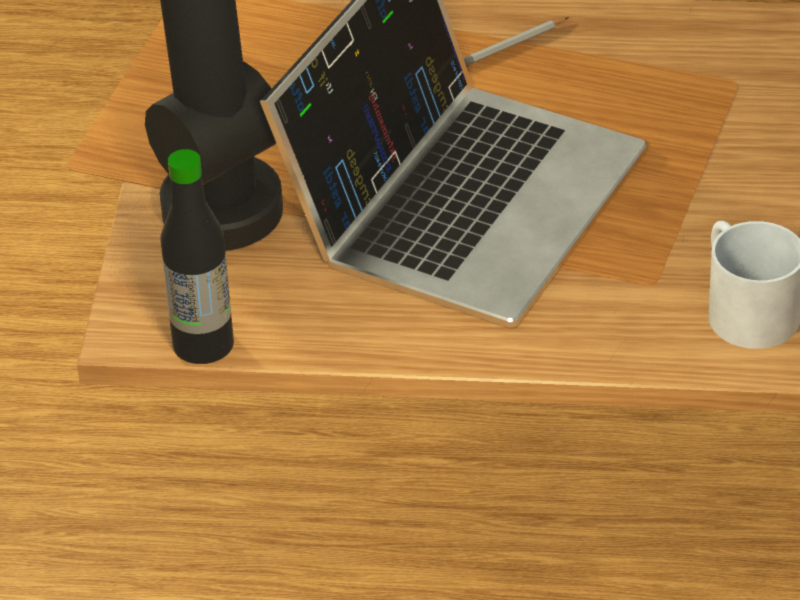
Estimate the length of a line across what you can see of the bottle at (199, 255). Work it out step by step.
Real size: about 5.8 cm
Edge pixels: (163, 259), (225, 253)
Apparent size = sqrt((225 - 163)^2 + (259 - 253)^2) = 62 px
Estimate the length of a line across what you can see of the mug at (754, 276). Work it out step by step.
Real size: about 12.3 cm
Edge pixels: (754, 221), (754, 348)
Apparent size = 348 - 221 = 127 px
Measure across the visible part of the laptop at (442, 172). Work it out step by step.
Real size: about 33.4 cm
Edge pixels: (291, 67), (566, 258)
Apparent size = sqrt((566 - 291)^2 + (258 - 67)^2) = 335 px
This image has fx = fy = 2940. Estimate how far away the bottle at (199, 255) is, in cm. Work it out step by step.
Depth = focal length * real size / apparent size = 2940 * 5.8 / 62 = 275.0 cm
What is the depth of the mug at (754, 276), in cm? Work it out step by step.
Depth = focal length * real size / apparent size = 2940 * 12.3 / 127 = 284.7 cm
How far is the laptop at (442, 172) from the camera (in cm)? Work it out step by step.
Depth = focal length * real size / apparent size = 2940 * 33.4 / 335 = 293.1 cm
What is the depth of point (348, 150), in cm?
294.3
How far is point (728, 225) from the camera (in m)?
2.850
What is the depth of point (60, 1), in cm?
461.8
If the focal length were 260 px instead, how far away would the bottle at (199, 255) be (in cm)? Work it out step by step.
Depth = focal length * real size / apparent size = 260 * 5.8 / 62 = 24.3 cm
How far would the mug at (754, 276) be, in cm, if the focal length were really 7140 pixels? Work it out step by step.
Depth = focal length * real size / apparent size = 7140 * 12.3 / 127 = 691.5 cm
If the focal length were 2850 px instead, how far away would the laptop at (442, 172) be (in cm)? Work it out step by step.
Depth = focal length * real size / apparent size = 2850 * 33.4 / 335 = 284.1 cm
